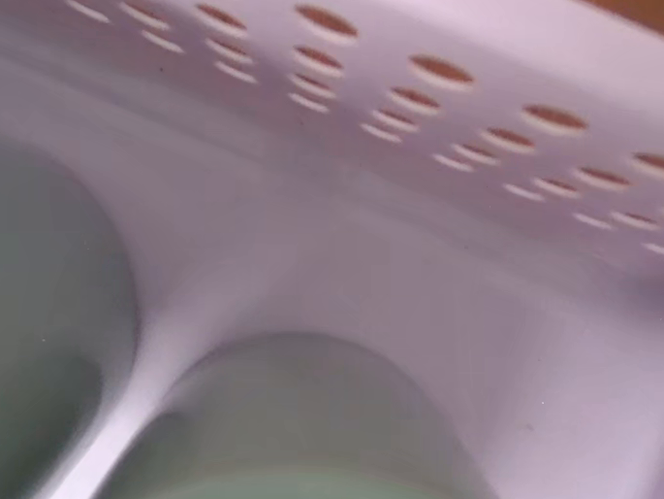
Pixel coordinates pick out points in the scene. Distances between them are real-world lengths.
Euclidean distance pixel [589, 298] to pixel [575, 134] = 2.8 inches.
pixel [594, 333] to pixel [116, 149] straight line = 4.4 inches.
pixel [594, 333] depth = 5.8 inches.
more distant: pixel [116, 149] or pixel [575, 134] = Pixel [116, 149].
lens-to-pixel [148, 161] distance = 5.6 inches.
